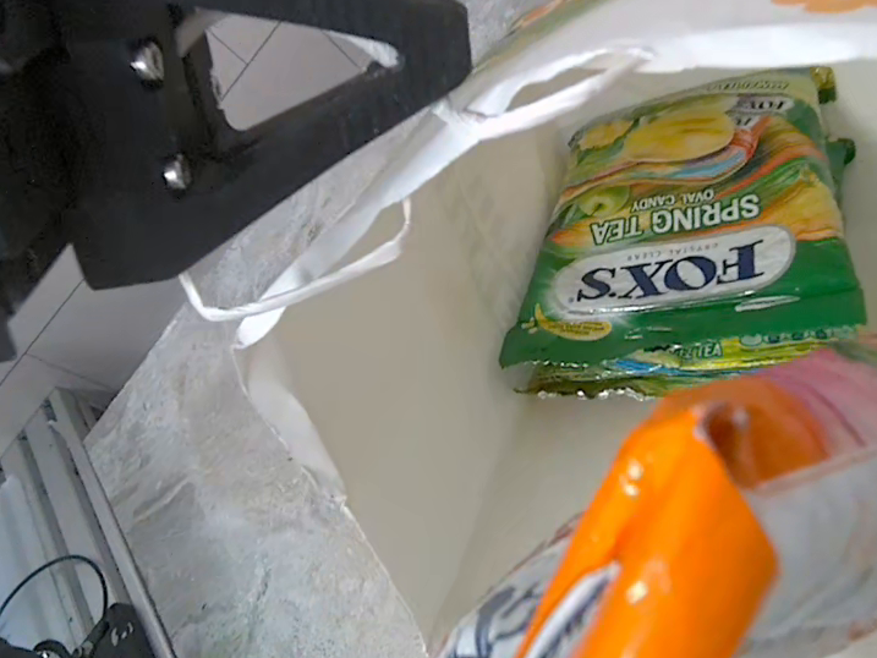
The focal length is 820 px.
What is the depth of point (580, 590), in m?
0.081
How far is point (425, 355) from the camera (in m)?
0.295
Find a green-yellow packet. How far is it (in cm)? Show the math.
Location: (696, 228)
Endpoints: (543, 240), (843, 215)
Span in the image = sqrt((843 - 543)^2 + (240 - 215)^2) = 301 px
Real span ≈ 12.6 cm
Distance = focal length * real span / span in the image = 820 * 12.6 / 301 = 34.3 cm
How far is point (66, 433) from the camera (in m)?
0.647
